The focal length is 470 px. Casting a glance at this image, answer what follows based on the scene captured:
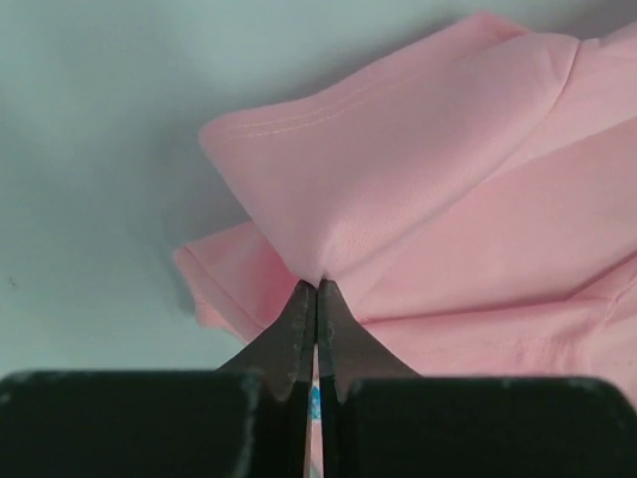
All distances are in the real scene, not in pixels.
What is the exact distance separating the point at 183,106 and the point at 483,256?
180mm

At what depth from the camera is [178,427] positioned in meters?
0.032

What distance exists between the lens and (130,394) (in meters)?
0.034

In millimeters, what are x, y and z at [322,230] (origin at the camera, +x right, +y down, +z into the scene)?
(1, -3, 153)

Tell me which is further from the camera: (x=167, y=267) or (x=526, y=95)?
(x=167, y=267)

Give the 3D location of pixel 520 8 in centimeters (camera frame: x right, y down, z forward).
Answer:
(10.3, -11.7, 23.5)

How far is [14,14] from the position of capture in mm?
204

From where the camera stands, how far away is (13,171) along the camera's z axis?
0.219m

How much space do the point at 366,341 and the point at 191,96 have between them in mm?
170

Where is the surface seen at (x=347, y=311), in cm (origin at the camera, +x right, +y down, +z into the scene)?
(0.7, 1.8, 11.5)

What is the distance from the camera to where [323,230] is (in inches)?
6.02

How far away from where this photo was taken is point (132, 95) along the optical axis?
0.218 meters

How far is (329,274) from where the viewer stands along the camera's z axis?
15.0 cm

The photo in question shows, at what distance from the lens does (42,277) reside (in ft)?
0.764

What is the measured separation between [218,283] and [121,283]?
55 mm

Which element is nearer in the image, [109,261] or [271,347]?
[271,347]

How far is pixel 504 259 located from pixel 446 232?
0.041 metres

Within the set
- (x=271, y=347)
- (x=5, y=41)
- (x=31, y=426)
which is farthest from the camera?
(x=5, y=41)

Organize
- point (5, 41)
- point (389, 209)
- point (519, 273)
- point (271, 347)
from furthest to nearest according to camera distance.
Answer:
point (519, 273), point (5, 41), point (389, 209), point (271, 347)

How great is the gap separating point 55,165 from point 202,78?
0.081 m

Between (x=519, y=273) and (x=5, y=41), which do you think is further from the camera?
(x=519, y=273)

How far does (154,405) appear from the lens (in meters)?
0.033

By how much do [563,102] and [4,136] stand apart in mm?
256
